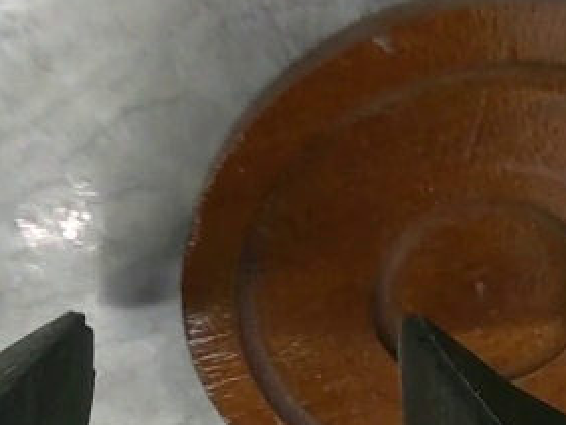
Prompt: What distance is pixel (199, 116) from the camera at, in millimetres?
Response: 141 millimetres

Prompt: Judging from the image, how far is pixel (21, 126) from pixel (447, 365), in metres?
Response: 0.085 metres

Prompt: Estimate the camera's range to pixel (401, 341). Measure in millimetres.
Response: 147 millimetres

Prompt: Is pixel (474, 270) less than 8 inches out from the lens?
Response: yes

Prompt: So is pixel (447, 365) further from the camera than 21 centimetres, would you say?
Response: no

